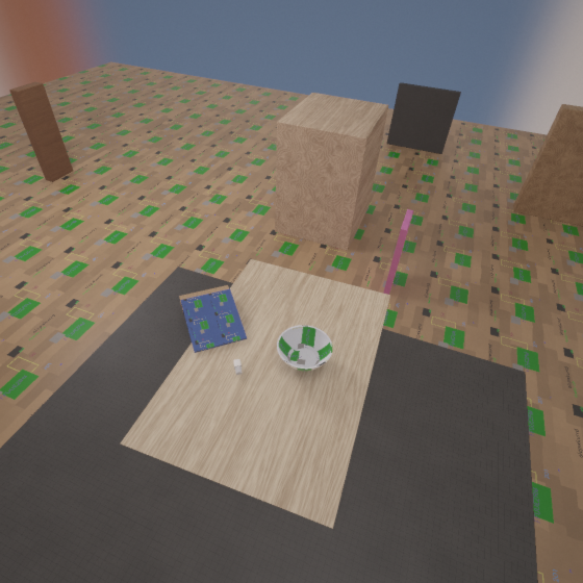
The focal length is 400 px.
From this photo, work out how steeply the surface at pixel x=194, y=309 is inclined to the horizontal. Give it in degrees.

14°

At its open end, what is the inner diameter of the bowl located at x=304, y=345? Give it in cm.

10.7 cm

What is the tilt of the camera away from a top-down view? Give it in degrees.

47°

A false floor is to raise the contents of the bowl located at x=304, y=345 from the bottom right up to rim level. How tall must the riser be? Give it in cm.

4.2 cm

